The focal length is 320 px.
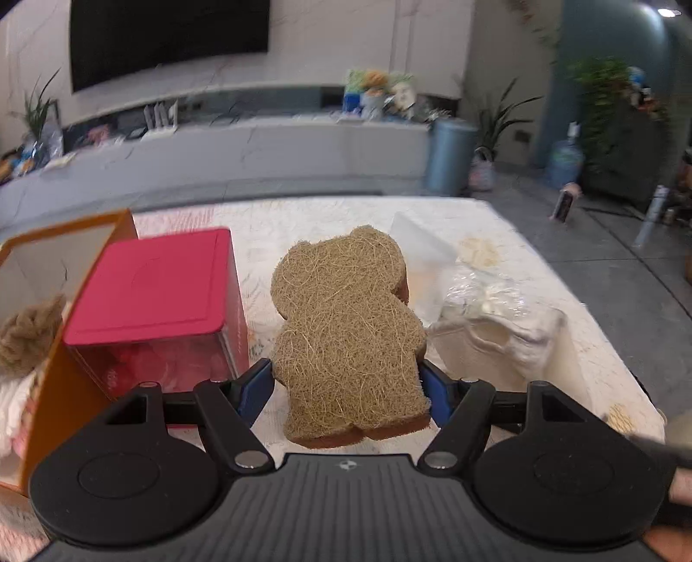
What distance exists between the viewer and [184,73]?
131.9 centimetres

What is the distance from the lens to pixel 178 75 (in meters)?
1.317

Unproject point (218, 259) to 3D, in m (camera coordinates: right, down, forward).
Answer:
(-0.086, -0.020, 0.204)

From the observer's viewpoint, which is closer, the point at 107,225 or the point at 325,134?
the point at 107,225

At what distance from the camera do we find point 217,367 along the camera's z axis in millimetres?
185

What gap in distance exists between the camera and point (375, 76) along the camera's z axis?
59.89 inches

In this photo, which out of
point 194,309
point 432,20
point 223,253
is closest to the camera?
point 194,309

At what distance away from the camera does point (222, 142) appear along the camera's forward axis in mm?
1439

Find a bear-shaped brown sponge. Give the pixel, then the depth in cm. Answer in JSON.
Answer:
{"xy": [346, 329], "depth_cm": 12.9}

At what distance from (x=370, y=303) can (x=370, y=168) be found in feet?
5.603

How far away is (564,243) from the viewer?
4.569 ft

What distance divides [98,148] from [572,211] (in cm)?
299.4

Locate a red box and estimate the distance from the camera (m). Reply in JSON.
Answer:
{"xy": [160, 298], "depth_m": 0.171}

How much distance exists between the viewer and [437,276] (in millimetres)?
318

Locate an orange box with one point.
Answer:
(65,303)

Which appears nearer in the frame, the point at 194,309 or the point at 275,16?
the point at 194,309

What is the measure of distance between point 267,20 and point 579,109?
7.769ft

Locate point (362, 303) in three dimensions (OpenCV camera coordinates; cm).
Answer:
(0.6, 0.6, 13.5)

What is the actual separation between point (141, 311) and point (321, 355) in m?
0.118

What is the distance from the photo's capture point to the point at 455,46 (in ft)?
4.858
